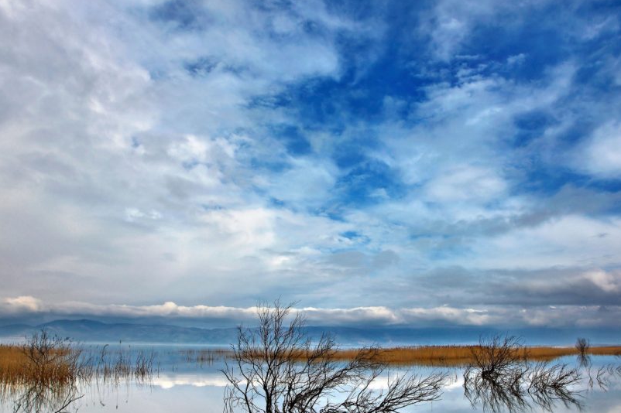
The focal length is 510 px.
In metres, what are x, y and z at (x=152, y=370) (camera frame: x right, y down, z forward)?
(-8.90, 9.37, 28.95)

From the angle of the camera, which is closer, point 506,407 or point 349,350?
point 506,407

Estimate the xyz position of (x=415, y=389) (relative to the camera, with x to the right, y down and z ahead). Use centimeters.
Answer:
(328, 574, 1522)

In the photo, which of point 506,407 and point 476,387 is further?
point 476,387

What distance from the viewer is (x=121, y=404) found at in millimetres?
17114

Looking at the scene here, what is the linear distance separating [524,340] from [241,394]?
12.1m

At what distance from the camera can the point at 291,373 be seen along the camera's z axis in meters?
14.5

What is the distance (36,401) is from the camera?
16281mm

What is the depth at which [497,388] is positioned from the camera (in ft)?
66.1

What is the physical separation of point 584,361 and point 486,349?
19.6 metres

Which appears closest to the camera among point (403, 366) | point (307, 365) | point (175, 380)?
point (307, 365)

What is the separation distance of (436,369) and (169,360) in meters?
21.5

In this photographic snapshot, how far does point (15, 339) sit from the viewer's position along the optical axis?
45094 millimetres

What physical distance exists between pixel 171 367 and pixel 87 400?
45.9 ft

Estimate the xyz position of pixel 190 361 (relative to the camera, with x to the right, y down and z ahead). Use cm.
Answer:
(-862, 1140, 3697)

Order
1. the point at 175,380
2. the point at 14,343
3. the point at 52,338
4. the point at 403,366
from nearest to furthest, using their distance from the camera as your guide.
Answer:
the point at 52,338, the point at 175,380, the point at 403,366, the point at 14,343

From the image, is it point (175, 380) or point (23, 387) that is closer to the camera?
point (23, 387)

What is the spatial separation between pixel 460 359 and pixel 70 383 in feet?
84.9

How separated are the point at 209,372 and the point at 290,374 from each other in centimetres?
1563

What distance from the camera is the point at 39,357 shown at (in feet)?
57.1

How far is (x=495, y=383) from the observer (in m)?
21.0

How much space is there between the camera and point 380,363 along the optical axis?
62.2 ft

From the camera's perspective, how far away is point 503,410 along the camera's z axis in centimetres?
1495
